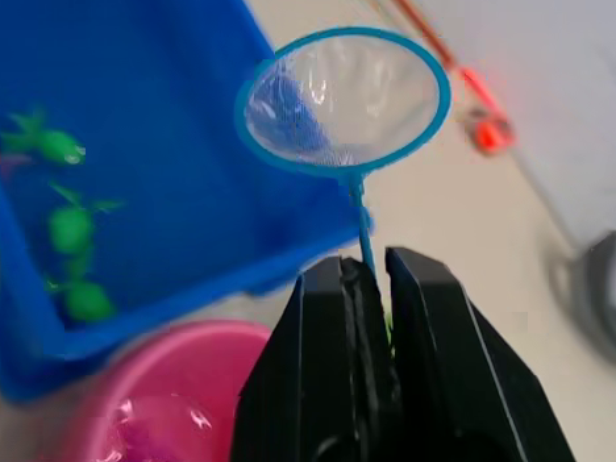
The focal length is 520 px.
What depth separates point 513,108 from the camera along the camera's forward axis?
64.5cm

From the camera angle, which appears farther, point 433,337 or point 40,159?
point 40,159

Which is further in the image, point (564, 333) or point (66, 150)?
point (564, 333)

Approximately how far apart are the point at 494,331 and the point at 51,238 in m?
0.242

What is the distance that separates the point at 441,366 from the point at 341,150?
119mm

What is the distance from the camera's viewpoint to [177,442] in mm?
236

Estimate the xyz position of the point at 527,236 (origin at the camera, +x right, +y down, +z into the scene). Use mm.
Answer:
(259, 6, 593)

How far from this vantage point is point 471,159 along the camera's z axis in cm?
59.9

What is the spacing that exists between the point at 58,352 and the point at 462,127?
0.543m

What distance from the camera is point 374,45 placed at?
0.598 feet

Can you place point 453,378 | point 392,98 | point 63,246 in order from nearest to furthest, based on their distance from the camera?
1. point 453,378
2. point 392,98
3. point 63,246

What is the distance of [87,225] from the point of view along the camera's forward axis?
0.866 ft

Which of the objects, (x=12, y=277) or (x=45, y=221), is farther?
(x=45, y=221)

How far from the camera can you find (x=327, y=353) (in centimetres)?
6.4

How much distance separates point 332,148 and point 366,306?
0.106m

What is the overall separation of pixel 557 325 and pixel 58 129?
19.64 inches

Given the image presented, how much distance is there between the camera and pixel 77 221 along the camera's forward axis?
25.9 cm

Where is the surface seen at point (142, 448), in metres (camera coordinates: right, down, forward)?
(-0.072, 0.094, 0.228)

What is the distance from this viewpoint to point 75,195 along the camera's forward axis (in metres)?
0.276

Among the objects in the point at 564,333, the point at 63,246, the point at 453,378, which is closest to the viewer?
the point at 453,378

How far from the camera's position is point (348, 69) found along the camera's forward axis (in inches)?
7.22

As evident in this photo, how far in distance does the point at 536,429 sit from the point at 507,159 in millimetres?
647

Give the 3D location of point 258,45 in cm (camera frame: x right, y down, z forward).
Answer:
(-2.9, -11.2, 31.0)
